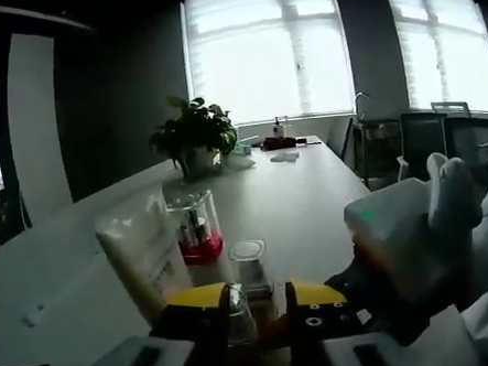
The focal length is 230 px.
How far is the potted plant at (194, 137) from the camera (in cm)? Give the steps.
Physical size ≈ 31.3 cm
Edge pixels: (163, 124), (228, 153)
Size in the image = √((228 − 163)² + (153 − 124)²) = 71 px
Distance from the camera = focal length × physical size ÷ size in the image = 230 × 31.3 ÷ 71 = 101.4 cm
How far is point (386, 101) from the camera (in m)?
2.121
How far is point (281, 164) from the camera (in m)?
0.965
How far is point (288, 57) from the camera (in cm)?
222.7
